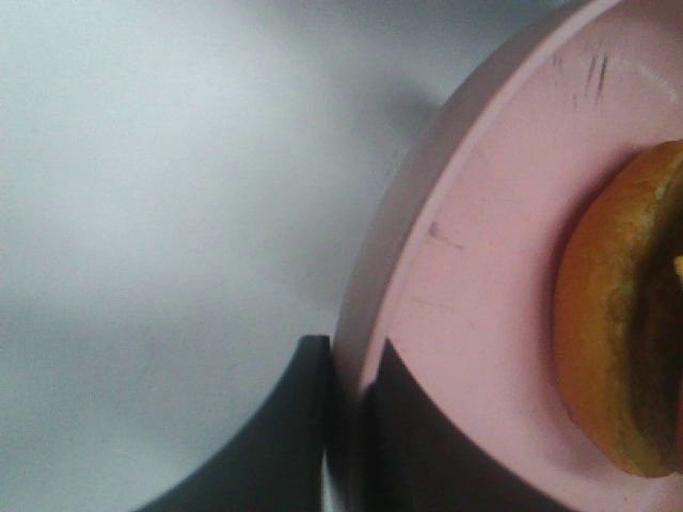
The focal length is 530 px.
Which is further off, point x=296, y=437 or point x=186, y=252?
Looks like point x=186, y=252.
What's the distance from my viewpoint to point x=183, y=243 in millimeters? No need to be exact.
The depth is 214 mm.
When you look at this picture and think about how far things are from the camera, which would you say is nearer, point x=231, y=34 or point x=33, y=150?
Point x=33, y=150 is nearer the lens.
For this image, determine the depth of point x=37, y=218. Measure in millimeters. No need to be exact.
About 181 mm.
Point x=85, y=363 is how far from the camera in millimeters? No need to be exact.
Depth: 204 mm.
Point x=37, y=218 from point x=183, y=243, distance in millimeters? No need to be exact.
About 52 mm.
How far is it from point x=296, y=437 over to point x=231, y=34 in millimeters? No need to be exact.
168 mm or so.
